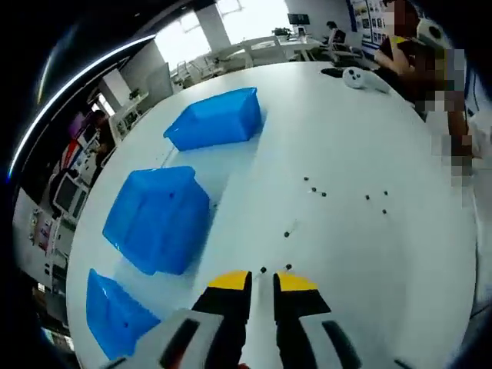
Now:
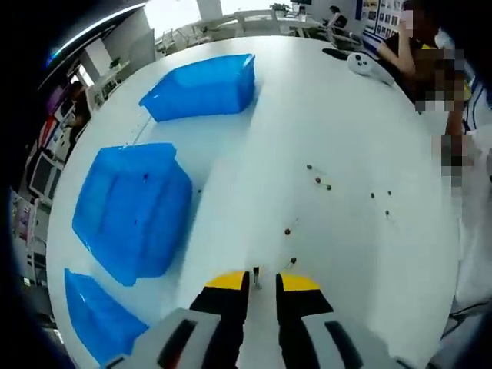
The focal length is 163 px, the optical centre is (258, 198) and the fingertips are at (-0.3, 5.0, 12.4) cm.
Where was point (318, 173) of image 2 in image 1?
[315, 183]
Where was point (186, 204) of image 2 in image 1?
[204, 215]
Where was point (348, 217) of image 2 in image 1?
[345, 220]
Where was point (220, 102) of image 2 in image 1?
[229, 132]
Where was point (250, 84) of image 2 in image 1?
[256, 113]
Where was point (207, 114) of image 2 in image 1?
[220, 143]
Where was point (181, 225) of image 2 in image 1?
[198, 232]
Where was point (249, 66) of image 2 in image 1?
[253, 98]
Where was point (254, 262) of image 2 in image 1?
[261, 263]
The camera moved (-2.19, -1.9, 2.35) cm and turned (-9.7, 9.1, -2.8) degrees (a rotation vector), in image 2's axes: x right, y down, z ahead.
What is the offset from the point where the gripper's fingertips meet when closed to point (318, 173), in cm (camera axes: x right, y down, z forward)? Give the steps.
In image 1: (315, 183)
Lens distortion: small
Corrected for the turn = (315, 183) rotated by (9.7, -9.1, 2.8) degrees = (290, 158)
Shift in x = 290 - 318 = -28 px
Pixels from centre = 290 - 258 = 32 px
Depth = (focal length * move right - pixels from centre * move ahead) / shift = (163 * (-2.19) - 32 * 2.35) / (-28) = (-356.97 - 75.2) / (-28) = -432.17 / (-28) = 15.4 cm
Right of the camera ≈ 6.0 cm
Down from the camera ≈ -2.6 cm
From the fingertips = (right, down, depth) - fingertips = (6.0, -2.6, 15.4) - (-0.3, 5.0, 12.4) = (6.3, -7.6, 3.0) cm
Between the fingers? no
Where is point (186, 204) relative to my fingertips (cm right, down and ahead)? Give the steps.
In image 1: (204, 215)
Lens distortion: small
Corrected for the turn = (204, 215) rotated by (9.7, -9.1, 2.8) degrees = (173, 184)
Shift in y = 184 - 204 = -20 px
Pixels from centre = 184 - 198 = -14 px
Depth = (focal length * move down - pixels from centre * move ahead) / shift = (163 * (-1.9) - (-14) * 2.35) / (-20) = (-309.7 - (-32.9)) / (-20) = -276.8 / (-20) = 13.8 cm
Right of the camera ≈ -6.6 cm
Down from the camera ≈ 0.5 cm
From the fingertips = (right, down, depth) - fingertips = (-6.6, 0.5, 13.8) - (-0.3, 5.0, 12.4) = (-6.3, -4.5, 1.4) cm
Between the fingers? no
